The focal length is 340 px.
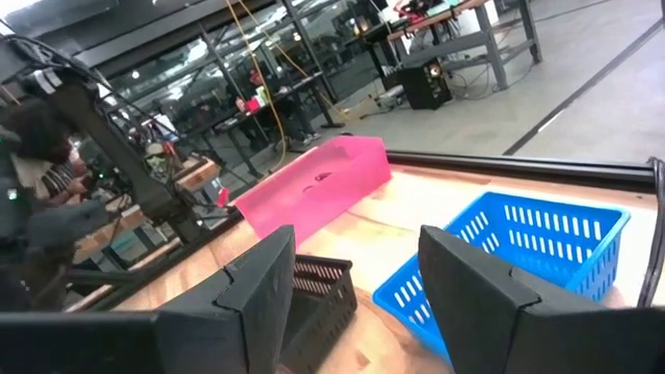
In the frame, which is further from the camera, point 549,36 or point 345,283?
point 549,36

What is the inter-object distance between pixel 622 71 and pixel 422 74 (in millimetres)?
1574

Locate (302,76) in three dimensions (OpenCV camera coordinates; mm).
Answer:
(-382, -1498, 4669)

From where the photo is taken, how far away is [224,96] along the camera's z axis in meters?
4.49

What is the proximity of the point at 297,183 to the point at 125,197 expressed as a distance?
1.46 meters

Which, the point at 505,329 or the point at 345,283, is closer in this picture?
the point at 505,329

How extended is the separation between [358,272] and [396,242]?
5.9 cm

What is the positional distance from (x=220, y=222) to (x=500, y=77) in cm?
311.7

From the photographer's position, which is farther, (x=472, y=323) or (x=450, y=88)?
(x=450, y=88)

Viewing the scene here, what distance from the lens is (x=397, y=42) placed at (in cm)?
375.7

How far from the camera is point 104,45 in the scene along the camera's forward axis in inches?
155.55

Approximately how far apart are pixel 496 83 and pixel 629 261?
11.282 feet

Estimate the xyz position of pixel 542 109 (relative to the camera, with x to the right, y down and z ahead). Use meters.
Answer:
(1.521, -0.541, 2.409)

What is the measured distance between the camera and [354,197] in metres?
0.55

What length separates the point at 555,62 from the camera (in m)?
3.01

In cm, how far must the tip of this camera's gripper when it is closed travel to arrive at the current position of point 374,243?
32.8

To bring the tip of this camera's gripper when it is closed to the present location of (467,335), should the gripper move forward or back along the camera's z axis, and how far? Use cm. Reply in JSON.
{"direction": "back", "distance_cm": 3.2}

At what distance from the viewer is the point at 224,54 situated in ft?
14.43

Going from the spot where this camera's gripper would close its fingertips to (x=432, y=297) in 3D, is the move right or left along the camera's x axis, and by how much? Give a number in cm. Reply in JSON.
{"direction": "right", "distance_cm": 1.8}

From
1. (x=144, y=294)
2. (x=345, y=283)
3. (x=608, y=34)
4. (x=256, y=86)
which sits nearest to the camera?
(x=345, y=283)

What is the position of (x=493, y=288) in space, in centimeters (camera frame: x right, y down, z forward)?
(3.2, 2.0, 6.6)

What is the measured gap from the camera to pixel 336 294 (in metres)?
0.31

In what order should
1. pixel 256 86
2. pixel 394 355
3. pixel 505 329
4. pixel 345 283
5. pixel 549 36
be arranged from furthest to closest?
pixel 256 86
pixel 549 36
pixel 345 283
pixel 394 355
pixel 505 329

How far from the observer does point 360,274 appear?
0.39 m

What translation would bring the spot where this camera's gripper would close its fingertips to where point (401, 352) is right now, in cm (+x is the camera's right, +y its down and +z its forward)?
(4.7, 11.8, 16.6)

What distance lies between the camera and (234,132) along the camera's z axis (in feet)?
15.00

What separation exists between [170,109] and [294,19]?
2.00m
